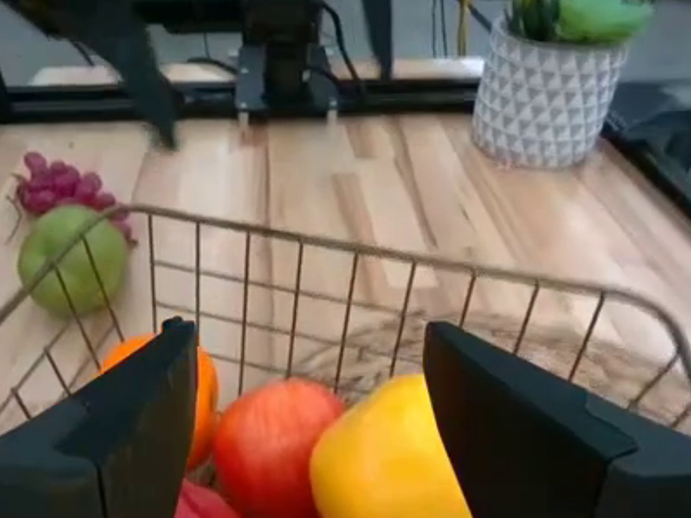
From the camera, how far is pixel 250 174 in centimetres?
56.8

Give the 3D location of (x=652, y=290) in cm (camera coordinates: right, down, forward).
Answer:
(23.8, 2.4, 47.7)

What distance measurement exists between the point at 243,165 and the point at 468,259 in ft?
0.814

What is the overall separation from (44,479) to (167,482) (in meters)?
0.038

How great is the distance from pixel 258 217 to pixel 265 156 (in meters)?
0.108

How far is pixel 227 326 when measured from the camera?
1.305ft

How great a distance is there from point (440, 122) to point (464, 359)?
0.623 metres

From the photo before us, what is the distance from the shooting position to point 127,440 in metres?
0.062

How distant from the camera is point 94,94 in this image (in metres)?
0.659

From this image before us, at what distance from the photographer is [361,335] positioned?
0.394 metres

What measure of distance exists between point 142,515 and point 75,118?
669mm

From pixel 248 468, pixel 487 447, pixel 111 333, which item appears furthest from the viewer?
pixel 111 333

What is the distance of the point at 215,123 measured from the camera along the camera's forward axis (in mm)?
646

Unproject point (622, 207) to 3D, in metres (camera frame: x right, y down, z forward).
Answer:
(0.257, -0.049, 0.565)

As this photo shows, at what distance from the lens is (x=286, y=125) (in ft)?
2.141

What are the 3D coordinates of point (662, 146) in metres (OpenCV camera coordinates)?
(0.329, -0.119, 0.634)

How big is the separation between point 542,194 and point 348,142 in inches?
8.09

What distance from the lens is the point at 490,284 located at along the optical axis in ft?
1.527

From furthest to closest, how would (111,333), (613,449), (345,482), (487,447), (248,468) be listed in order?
1. (111,333)
2. (248,468)
3. (345,482)
4. (487,447)
5. (613,449)

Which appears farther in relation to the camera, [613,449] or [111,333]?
[111,333]

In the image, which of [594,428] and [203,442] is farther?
[203,442]

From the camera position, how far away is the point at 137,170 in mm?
560

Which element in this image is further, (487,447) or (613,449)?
(487,447)
